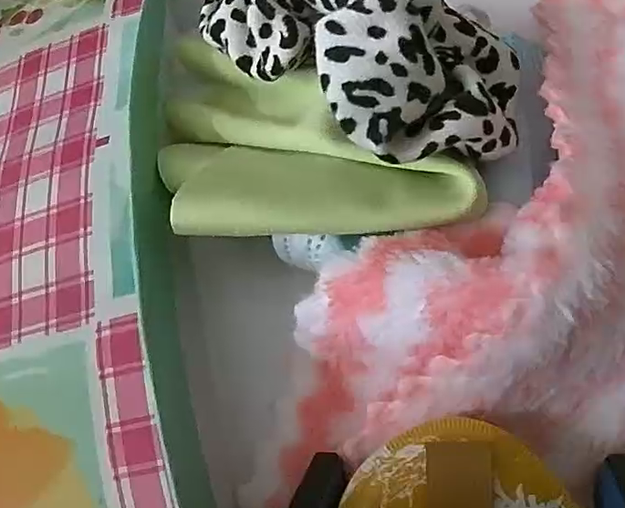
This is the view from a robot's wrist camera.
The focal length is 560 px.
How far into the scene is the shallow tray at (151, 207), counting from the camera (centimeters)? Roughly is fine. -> 14cm.
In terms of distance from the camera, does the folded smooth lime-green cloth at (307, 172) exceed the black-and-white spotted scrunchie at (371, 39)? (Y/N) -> Y.
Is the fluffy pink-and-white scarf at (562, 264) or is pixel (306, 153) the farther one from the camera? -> Pixel (306, 153).
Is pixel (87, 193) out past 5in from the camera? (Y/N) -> Y.
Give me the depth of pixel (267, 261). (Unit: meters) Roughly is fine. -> 0.15m.
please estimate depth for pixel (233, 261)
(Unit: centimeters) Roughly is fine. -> 15cm.
